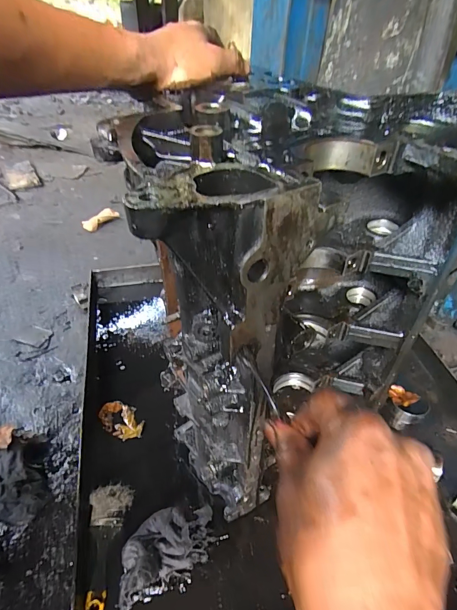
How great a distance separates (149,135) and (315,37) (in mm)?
1627

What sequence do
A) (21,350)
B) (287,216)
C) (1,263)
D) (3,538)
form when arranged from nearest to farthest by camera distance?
(287,216)
(3,538)
(21,350)
(1,263)

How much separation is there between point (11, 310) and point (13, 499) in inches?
18.86

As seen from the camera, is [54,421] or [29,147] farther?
[29,147]

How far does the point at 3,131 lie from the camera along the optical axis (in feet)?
5.672

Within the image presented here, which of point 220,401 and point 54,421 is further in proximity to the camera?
point 54,421

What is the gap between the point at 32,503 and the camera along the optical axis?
1.664 feet

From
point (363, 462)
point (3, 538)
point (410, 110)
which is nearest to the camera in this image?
point (363, 462)

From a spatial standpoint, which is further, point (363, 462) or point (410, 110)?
point (410, 110)

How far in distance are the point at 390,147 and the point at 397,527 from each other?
1.035 feet

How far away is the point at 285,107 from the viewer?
38.5cm

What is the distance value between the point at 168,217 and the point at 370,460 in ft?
0.506

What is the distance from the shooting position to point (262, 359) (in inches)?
11.43

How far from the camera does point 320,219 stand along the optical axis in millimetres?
239

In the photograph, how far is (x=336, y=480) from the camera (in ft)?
0.456

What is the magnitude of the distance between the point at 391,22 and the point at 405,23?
5.3 centimetres

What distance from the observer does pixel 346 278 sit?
20.69 inches

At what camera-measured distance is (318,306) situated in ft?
1.676

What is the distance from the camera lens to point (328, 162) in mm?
356

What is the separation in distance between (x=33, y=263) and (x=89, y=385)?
0.492m

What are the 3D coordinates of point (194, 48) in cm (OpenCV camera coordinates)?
(-3.1, -23.6, 40.1)

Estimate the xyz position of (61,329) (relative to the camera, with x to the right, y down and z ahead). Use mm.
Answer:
(-369, 70, 823)

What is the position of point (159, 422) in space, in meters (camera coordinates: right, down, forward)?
(-0.124, 0.223, 0.634)
